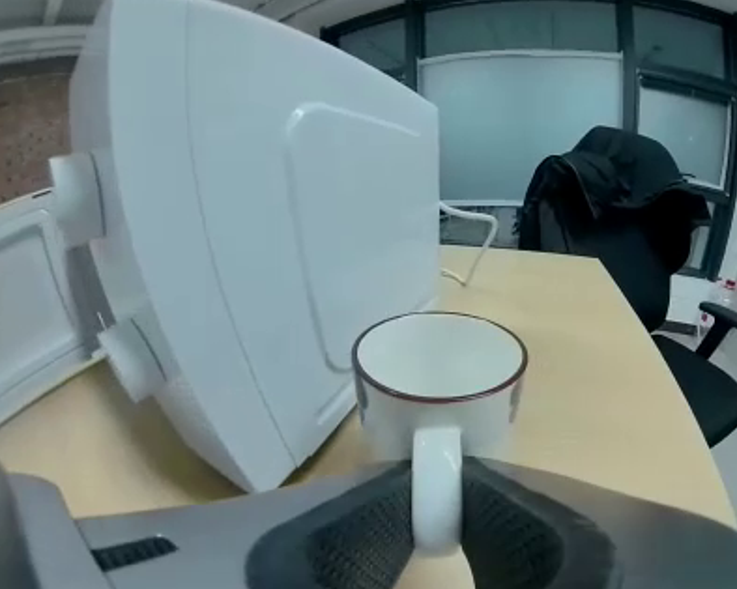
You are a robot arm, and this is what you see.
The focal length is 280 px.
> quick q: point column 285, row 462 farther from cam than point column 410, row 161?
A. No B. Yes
A. No
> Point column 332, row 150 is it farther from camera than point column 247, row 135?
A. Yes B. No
A. Yes
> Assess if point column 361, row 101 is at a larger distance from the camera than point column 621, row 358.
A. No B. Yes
A. No
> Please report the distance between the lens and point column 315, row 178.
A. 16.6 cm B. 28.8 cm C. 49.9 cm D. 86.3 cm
A. 16.6 cm
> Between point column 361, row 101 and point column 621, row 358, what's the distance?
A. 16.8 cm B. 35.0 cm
B. 35.0 cm
